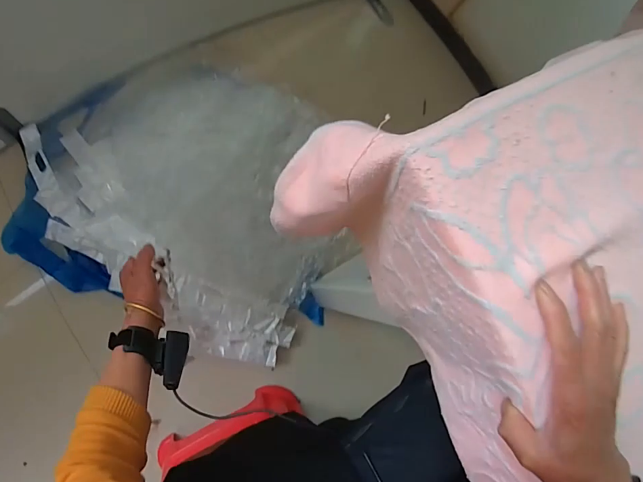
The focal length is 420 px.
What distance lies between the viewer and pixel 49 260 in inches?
30.94

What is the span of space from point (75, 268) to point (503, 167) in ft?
2.85

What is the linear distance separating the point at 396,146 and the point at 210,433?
2.303 feet

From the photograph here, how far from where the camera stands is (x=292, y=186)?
336 millimetres

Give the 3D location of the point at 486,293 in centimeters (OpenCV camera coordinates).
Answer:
(10.1, 3.0, 24.0)

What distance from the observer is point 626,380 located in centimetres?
27.0

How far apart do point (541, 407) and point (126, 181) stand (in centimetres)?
84.1

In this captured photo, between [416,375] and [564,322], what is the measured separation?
0.36 meters

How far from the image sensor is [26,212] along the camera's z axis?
771 mm

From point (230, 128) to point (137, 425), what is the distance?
0.64 m

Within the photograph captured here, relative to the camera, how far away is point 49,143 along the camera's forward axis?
0.80 meters

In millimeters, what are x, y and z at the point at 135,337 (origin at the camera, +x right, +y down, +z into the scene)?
(-217, 109, 442)

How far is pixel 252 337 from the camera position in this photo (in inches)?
33.18

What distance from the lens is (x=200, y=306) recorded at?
79.8 cm

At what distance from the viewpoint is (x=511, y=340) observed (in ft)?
0.79

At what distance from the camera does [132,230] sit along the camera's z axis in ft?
1.78

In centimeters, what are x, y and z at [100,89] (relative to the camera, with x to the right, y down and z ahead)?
(-52.2, -38.3, 85.8)

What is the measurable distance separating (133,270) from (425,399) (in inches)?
16.67
